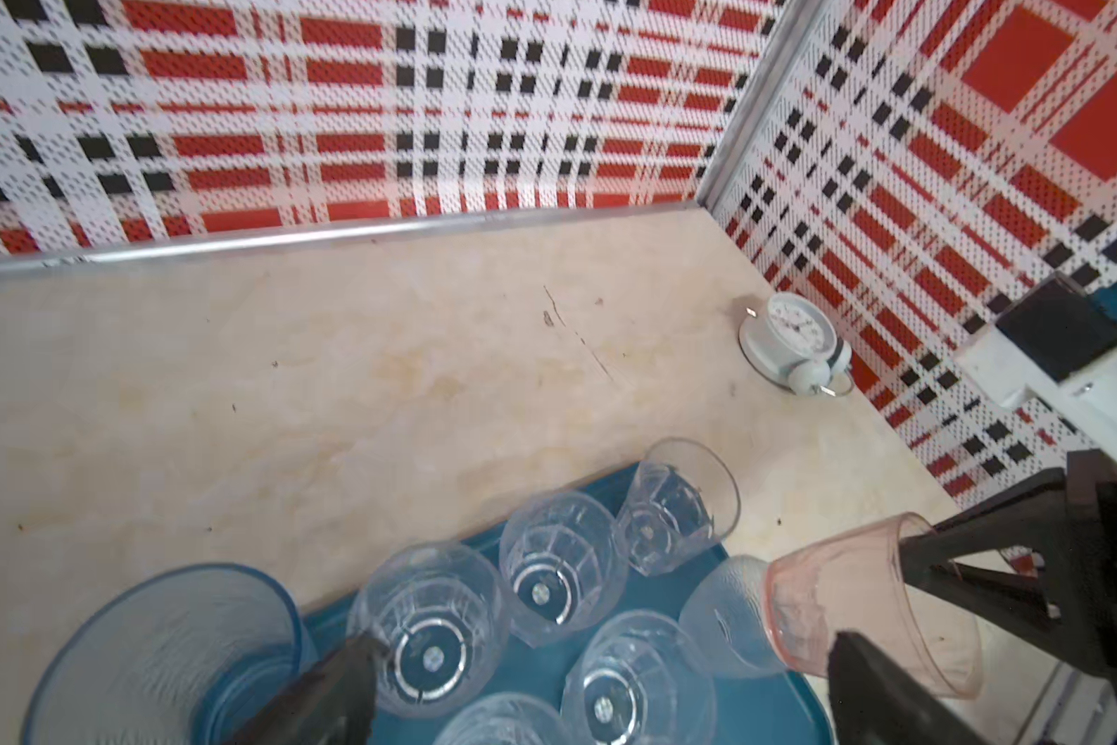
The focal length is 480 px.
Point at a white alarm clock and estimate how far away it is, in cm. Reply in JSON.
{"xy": [792, 344], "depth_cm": 58.2}
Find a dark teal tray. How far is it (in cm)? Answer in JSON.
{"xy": [773, 734], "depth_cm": 37.2}
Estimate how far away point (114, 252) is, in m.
0.444
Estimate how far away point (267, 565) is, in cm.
33.2
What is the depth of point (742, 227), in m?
0.826
